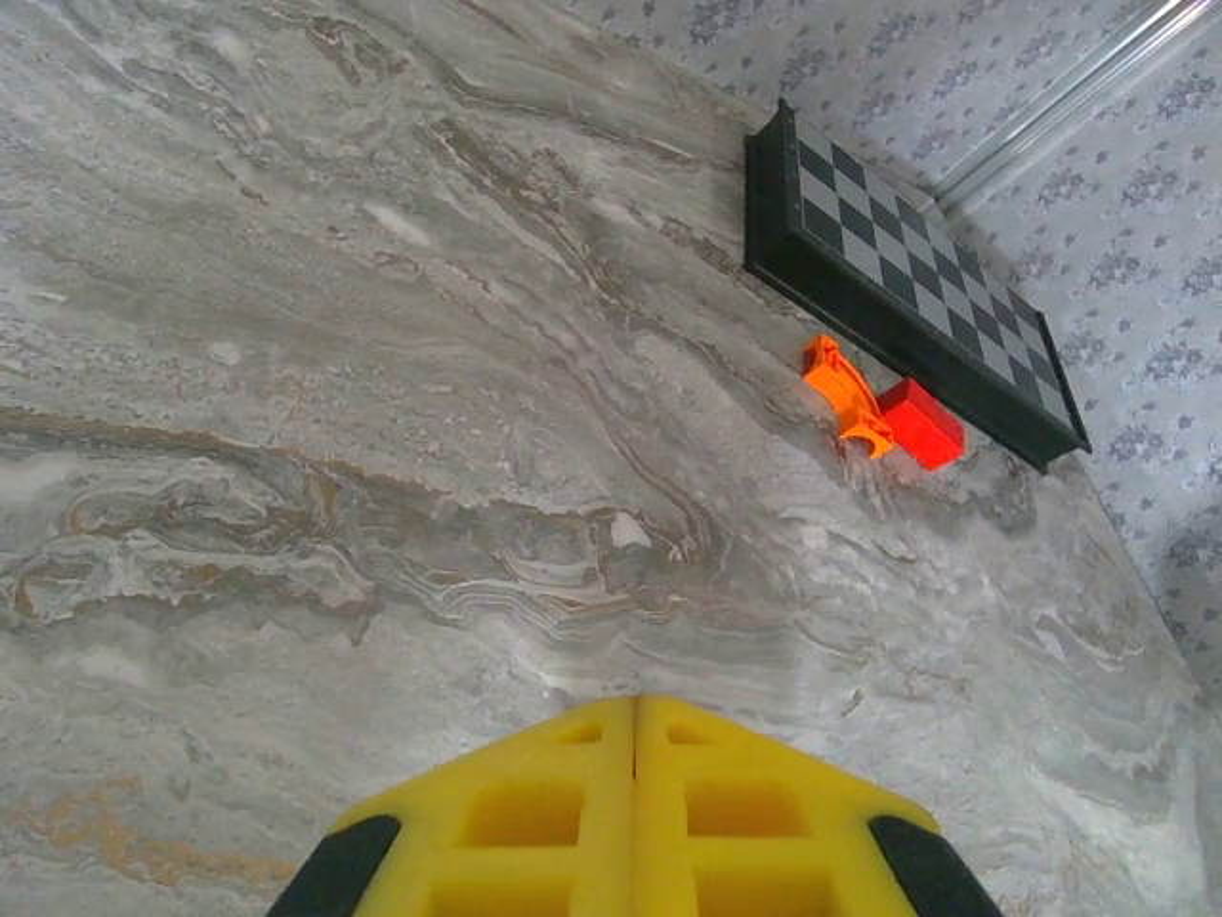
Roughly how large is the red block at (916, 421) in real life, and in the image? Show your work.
True size ≈ 6.5 cm
Opposite edges: (888, 392), (954, 459)
Size in the image = √((954 - 888)² + (459 - 392)²) = 94 px
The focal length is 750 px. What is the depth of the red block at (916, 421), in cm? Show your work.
Depth = focal length × true size / size in the image = 750 × 6.5 / 94 = 51.9 cm
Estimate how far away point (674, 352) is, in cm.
42.8
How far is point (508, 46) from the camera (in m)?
0.48
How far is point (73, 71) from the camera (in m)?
0.29
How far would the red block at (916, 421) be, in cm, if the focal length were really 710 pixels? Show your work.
Depth = focal length × true size / size in the image = 710 × 6.5 / 94 = 49.1 cm
